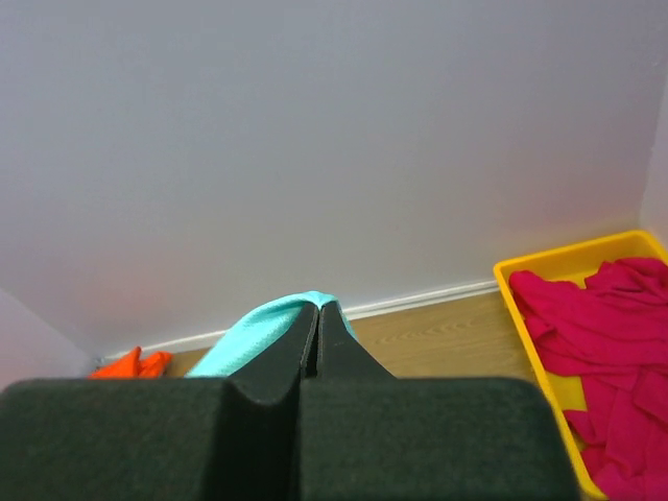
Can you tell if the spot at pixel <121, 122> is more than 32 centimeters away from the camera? yes
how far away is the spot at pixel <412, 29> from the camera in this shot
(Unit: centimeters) Close to 49.3 centimeters.
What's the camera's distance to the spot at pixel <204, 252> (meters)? Approximately 0.751 meters.
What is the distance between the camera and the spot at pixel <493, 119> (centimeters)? Roughly 56.2 centimeters from the viewpoint.
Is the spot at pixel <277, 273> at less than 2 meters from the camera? yes
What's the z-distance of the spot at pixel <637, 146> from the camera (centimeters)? It's roughly 58.1 centimeters from the lens.
